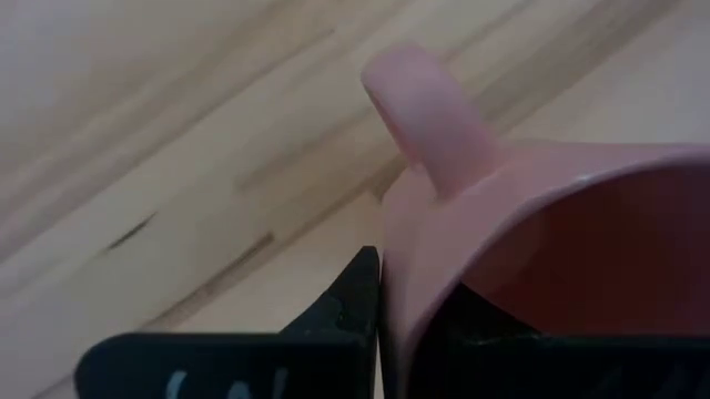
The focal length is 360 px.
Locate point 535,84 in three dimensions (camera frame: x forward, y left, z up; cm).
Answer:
(19.3, -9.6, 6.4)

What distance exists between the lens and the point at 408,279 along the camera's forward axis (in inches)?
3.30

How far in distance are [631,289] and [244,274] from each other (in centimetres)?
15.2

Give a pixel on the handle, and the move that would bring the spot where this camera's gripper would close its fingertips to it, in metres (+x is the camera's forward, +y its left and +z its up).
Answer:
(427, 116), offset (-0.041, -0.003, 0.036)

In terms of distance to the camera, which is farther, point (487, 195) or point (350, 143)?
point (350, 143)

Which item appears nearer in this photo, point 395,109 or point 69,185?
point 395,109

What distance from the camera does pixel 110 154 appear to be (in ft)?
0.515

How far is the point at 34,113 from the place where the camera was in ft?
0.493

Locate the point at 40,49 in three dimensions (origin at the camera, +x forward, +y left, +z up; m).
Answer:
(0.149, 0.132, 0.064)

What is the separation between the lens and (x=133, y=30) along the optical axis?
0.154 meters

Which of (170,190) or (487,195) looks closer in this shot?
(487,195)

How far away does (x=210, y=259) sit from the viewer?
169 millimetres

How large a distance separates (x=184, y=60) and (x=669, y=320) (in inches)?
7.79

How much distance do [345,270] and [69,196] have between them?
5.61 inches

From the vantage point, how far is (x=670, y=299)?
0.316 feet

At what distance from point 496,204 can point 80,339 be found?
0.189m

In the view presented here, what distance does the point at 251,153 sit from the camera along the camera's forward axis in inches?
6.63

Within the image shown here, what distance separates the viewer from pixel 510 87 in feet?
0.625
